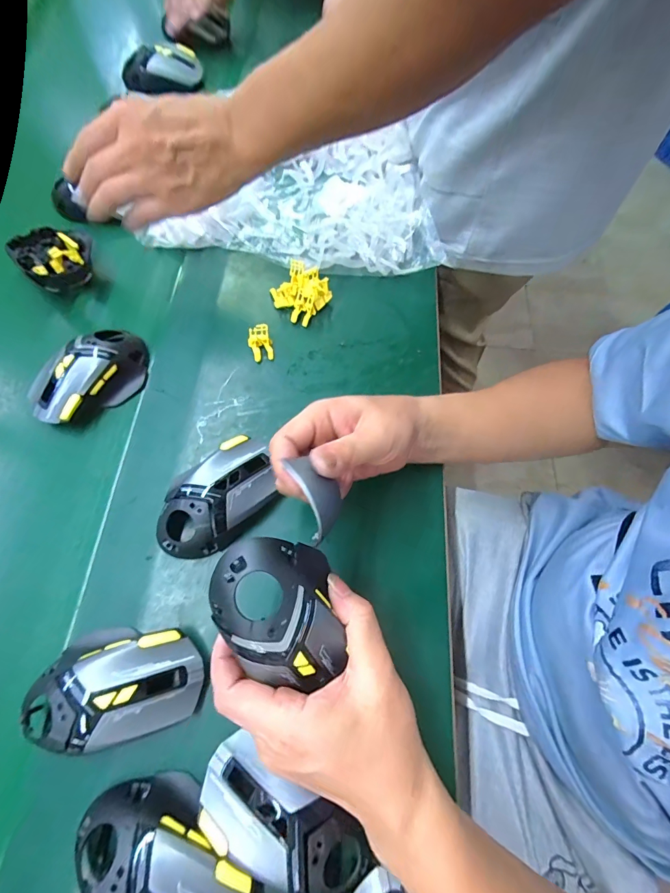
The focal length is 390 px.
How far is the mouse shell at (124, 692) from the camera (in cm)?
26.7
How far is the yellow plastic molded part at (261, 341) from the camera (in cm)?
40.2
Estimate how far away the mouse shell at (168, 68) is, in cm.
61.3
